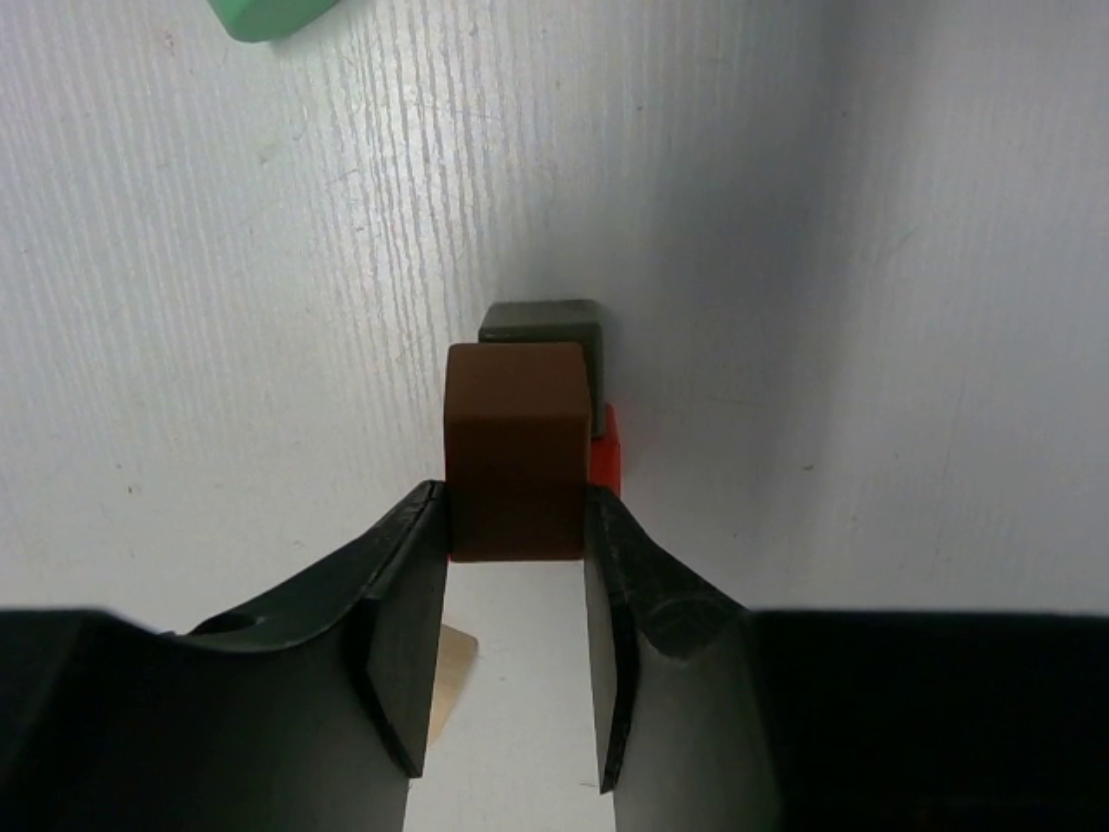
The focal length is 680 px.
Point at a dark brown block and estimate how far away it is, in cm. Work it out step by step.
Location: (515, 444)
Opposite edges: (517, 344), (517, 560)
Apparent span = 560 − 344 = 216 px
Actual span ≈ 4.8 cm
Distance from the camera = focal length × actual span / apparent span = 680 × 4.8 / 216 = 15.1 cm
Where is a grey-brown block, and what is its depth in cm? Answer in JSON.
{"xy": [546, 323], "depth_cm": 16.0}
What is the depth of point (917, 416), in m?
0.195
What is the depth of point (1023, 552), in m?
0.210
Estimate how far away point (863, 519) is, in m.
0.207
